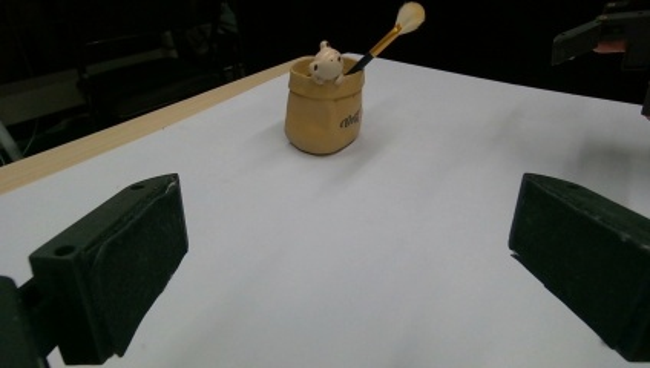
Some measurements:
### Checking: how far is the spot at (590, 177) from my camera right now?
31.4 cm

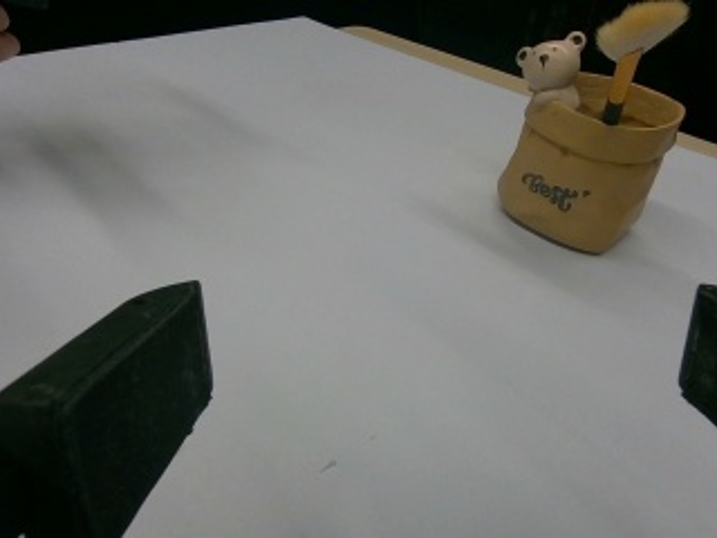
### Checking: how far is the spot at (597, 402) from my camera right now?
19.0 cm

